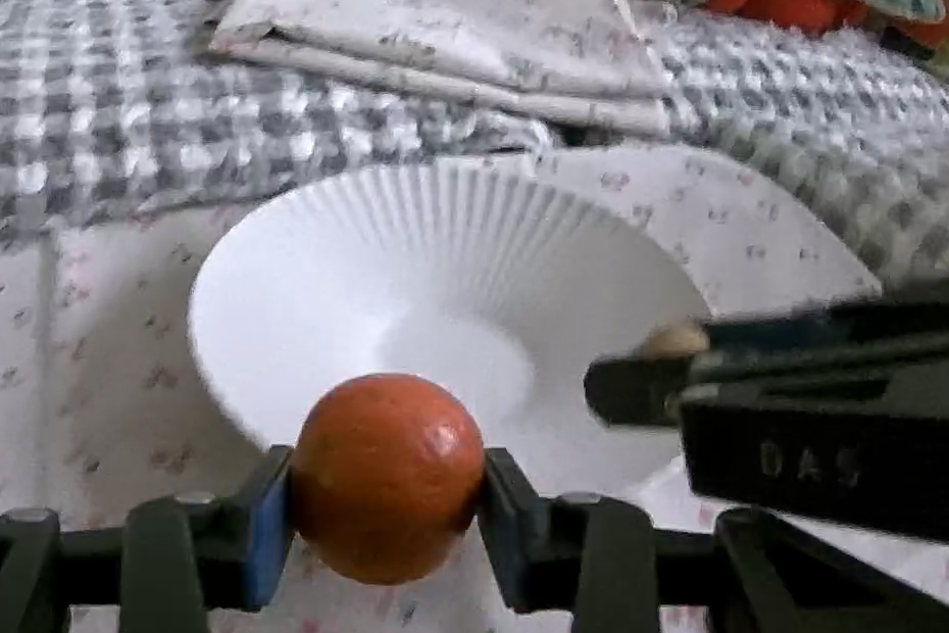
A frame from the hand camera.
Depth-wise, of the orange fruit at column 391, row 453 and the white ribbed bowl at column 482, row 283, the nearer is the orange fruit.
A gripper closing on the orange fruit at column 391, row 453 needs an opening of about 3 centimeters.
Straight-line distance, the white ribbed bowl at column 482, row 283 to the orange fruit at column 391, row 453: 24 centimeters.
